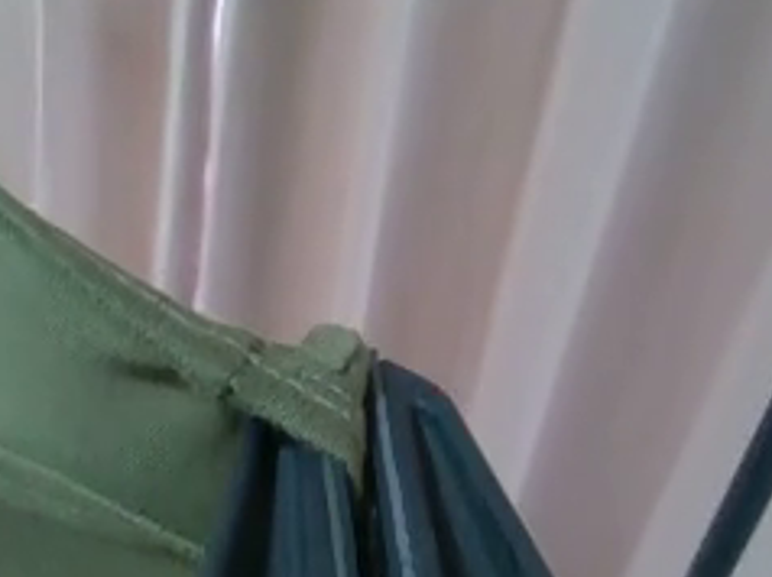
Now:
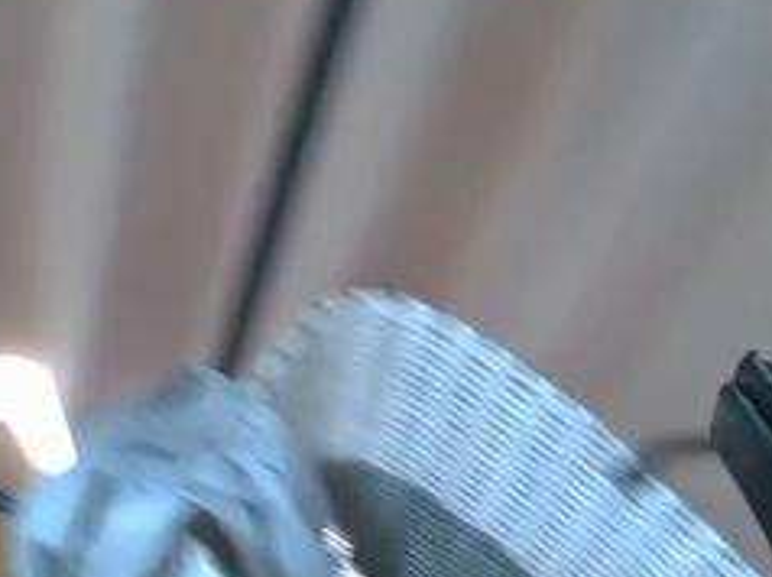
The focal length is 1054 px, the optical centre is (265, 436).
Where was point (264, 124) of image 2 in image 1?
[672, 493]
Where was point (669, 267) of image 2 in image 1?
out of view
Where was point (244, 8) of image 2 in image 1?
[661, 390]
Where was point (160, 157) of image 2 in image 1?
[563, 511]
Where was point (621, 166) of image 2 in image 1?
out of view
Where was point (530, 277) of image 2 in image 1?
out of view
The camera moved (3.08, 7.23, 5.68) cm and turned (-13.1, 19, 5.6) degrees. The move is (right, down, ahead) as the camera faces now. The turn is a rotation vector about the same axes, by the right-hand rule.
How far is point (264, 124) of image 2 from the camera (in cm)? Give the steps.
Match in image 1: (672, 493)
Lens distortion: small
Corrected for the turn = (672, 493) rotated by (13.1, -19, -5.6) degrees = (298, 231)
Disparity in y = 231 − 124 = 107 px
Pixels from centre = 231 − 436 = -205 px
Depth = (focal length × move down − pixels from centre × move ahead) / disparity = (1054 × 7.23 − (-205) × 5.68) / 107 = (7620.42 − (-1164.4)) / 107 = 8784.82 / 107 = 82.1 cm
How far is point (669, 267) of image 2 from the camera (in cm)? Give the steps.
Match in image 1: out of view, so can't triangulate
Depth by eye ≈ 80.2 cm
